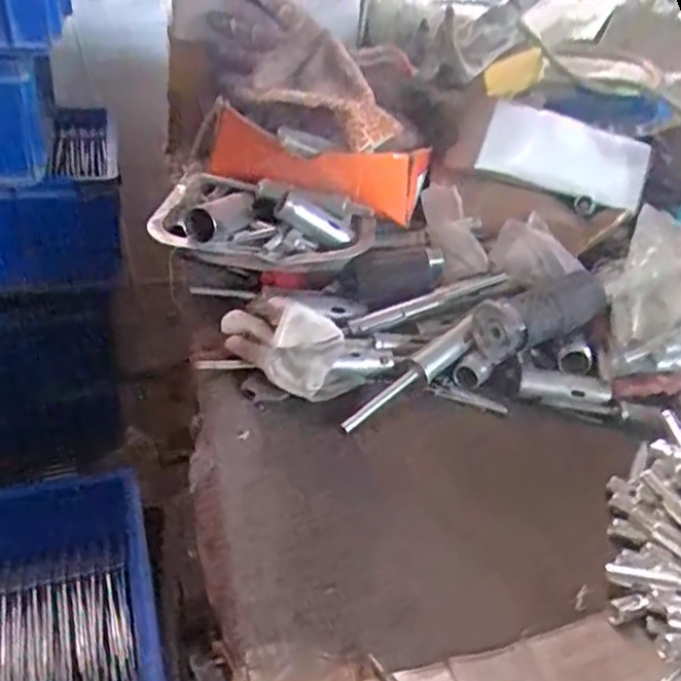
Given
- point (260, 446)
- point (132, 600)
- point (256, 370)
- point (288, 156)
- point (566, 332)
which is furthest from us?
point (132, 600)

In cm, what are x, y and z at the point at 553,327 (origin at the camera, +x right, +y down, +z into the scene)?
(16.3, -1.0, 51.6)

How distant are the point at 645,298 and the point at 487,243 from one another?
5.64 inches

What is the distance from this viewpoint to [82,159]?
40.81 inches

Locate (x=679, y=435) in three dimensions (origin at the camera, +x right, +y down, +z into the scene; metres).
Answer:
(0.240, 0.067, 0.475)

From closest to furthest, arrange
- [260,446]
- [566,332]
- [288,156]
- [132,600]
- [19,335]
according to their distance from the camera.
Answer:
1. [260,446]
2. [566,332]
3. [288,156]
4. [132,600]
5. [19,335]

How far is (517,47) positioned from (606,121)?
10.6 centimetres

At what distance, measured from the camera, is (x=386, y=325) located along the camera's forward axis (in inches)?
21.51

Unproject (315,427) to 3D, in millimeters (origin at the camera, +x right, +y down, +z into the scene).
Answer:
(-17, 58, 450)

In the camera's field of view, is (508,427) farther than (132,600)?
No

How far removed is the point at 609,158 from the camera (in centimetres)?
63.7

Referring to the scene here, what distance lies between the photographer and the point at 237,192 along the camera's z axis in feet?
1.948

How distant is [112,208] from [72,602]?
1.567ft

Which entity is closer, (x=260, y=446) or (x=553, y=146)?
(x=260, y=446)

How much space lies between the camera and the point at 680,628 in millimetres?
336

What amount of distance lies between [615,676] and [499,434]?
18.7 cm

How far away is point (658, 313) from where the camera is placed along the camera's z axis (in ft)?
1.756

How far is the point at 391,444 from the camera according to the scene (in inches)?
17.82

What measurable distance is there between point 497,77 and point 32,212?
58.7cm

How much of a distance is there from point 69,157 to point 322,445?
78.5 centimetres

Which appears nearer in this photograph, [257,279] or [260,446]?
[260,446]

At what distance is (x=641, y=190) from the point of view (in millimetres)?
656

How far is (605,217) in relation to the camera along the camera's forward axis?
614 mm
